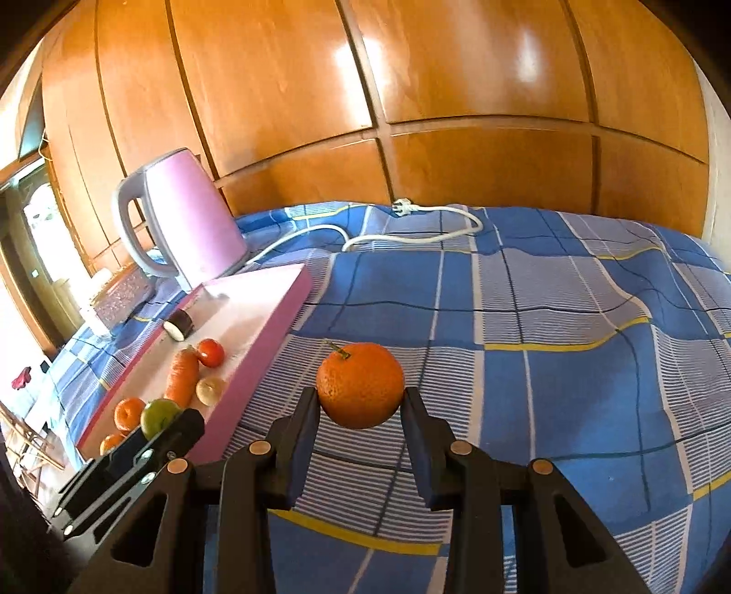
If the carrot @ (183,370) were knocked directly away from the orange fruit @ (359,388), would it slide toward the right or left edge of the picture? left
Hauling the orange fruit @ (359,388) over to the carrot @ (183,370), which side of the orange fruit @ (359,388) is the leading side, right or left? left
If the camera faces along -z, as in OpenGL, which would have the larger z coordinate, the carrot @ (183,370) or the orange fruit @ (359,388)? the orange fruit
